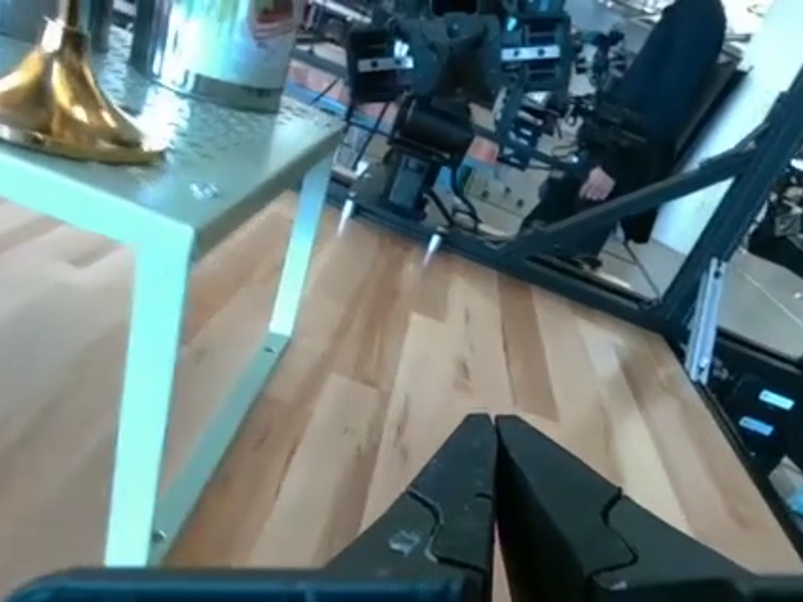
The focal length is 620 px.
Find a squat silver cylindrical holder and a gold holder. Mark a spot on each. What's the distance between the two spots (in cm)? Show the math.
Squat silver cylindrical holder: at (211, 44), depth ≈ 28.5 cm
Gold holder: at (38, 106), depth ≈ 17.7 cm
Offset in the image plane ≈ 7.2 cm
Depth offset = 28.5 - 17.7 = 10.8 cm
Distance = √(offset in the image plane² + depth offset²) = √(7.2² + 10.8²) = 13.0 cm
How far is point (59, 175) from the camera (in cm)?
16.3
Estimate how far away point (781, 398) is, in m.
0.793
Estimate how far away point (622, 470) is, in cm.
45.2
